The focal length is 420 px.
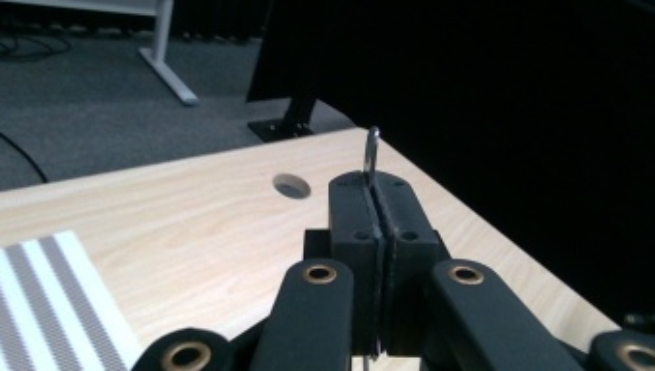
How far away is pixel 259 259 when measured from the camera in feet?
1.345

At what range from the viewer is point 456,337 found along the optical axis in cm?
6.2

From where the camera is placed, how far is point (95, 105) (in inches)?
64.62

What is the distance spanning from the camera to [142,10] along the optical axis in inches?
73.90

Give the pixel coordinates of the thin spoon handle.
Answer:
(368, 151)

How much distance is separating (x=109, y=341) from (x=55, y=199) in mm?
156

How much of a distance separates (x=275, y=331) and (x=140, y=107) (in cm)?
188.6

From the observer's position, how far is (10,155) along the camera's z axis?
4.235 ft

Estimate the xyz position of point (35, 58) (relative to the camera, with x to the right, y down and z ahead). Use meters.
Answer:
(-1.229, -0.533, 1.747)

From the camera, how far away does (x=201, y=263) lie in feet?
1.250

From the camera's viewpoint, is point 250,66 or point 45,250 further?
point 250,66

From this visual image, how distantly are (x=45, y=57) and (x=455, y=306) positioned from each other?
2.196 metres

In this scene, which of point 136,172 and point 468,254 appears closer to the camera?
point 136,172

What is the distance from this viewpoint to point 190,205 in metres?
0.434

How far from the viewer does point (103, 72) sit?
1851 mm

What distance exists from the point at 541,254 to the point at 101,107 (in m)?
1.640

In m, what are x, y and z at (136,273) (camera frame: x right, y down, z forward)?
(-0.159, 0.073, 0.349)
